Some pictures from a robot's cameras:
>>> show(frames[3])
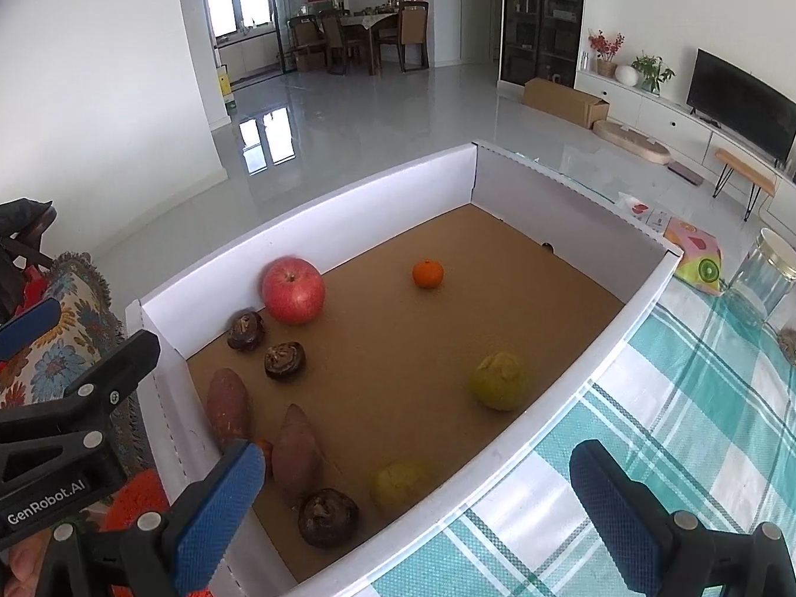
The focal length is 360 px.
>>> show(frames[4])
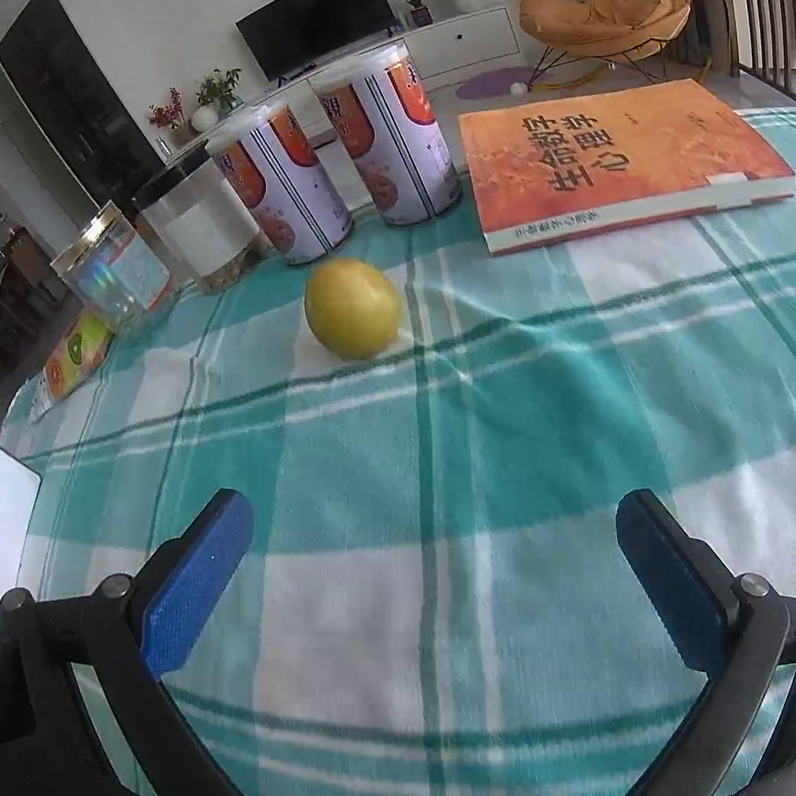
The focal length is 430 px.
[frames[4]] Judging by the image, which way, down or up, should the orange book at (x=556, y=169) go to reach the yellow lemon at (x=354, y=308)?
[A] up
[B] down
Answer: B
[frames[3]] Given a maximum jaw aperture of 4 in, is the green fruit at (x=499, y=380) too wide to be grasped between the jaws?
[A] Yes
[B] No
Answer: B
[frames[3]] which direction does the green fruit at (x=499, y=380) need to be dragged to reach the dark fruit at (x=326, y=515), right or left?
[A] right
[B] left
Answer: B
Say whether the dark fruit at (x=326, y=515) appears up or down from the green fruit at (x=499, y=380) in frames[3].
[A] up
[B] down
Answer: B
